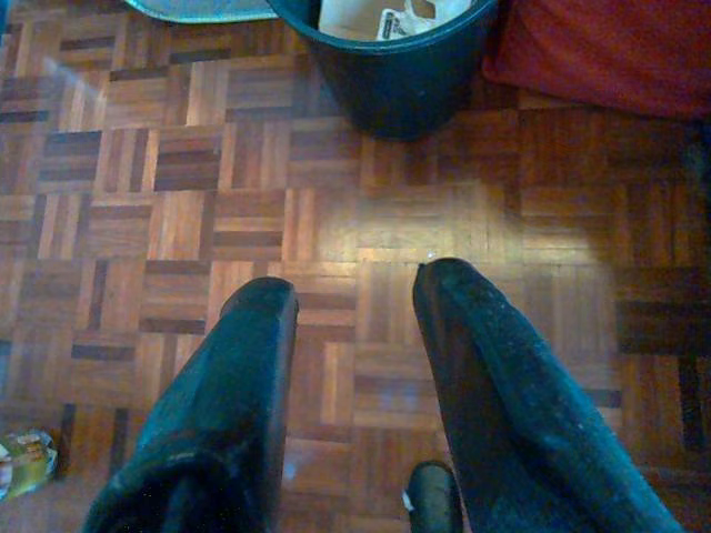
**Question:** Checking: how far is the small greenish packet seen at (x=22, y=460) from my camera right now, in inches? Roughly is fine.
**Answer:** Looks like 28 inches.

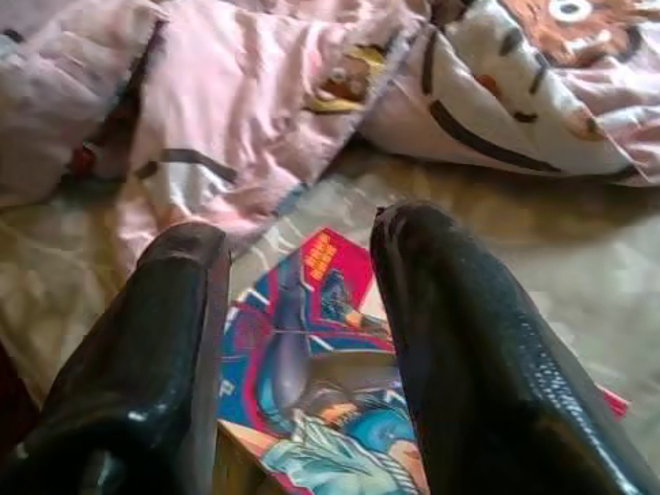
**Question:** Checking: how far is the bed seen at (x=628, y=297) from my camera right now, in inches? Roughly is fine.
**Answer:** Looks like 13 inches.

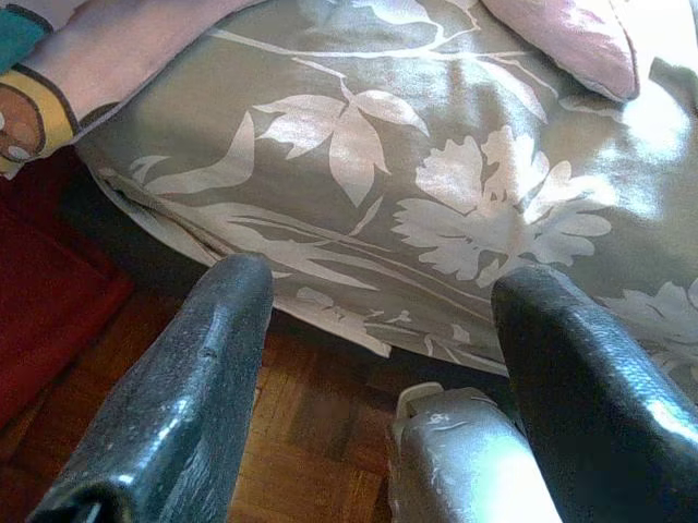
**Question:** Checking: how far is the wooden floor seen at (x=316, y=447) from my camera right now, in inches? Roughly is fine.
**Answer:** Looks like 22 inches.

